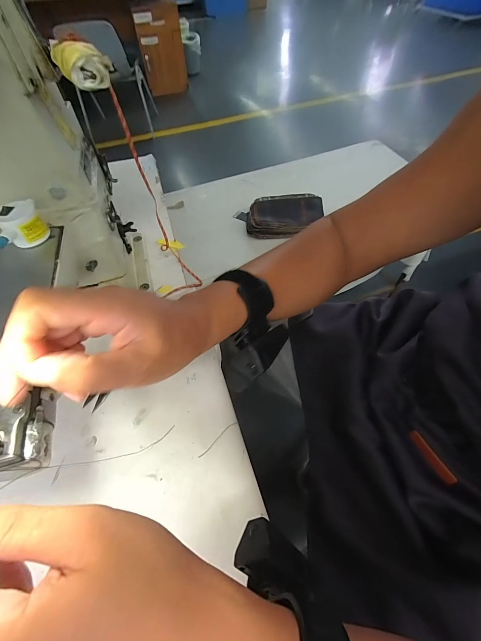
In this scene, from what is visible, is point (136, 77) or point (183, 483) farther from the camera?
point (136, 77)

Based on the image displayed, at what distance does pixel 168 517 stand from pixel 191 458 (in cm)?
5.3

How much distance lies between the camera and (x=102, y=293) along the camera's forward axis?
17.6cm

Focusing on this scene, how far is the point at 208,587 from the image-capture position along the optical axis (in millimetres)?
145

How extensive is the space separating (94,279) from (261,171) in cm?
88.4

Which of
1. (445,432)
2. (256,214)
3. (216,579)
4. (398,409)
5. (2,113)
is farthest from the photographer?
(256,214)

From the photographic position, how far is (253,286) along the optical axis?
0.909 feet

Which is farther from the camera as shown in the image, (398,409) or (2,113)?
(398,409)

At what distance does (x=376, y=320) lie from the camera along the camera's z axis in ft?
1.651

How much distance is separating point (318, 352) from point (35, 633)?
456 mm

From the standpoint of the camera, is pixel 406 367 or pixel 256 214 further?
pixel 256 214

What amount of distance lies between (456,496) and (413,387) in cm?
13.3

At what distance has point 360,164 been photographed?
3.701ft

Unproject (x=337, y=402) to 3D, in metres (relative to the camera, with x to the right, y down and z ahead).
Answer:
(0.161, 0.137, 0.480)

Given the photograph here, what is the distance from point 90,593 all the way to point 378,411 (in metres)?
0.394

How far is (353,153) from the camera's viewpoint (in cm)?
111.5

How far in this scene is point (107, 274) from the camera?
1.254 ft

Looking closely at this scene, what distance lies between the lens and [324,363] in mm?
503

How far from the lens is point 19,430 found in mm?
188

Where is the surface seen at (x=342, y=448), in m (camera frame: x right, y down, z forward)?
(0.160, 0.200, 0.452)

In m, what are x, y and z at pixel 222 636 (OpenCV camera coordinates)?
(-0.008, 0.146, 0.134)

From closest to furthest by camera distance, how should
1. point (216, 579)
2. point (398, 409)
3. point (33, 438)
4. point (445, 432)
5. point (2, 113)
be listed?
point (216, 579) → point (33, 438) → point (2, 113) → point (445, 432) → point (398, 409)

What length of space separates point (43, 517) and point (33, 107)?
32.5cm
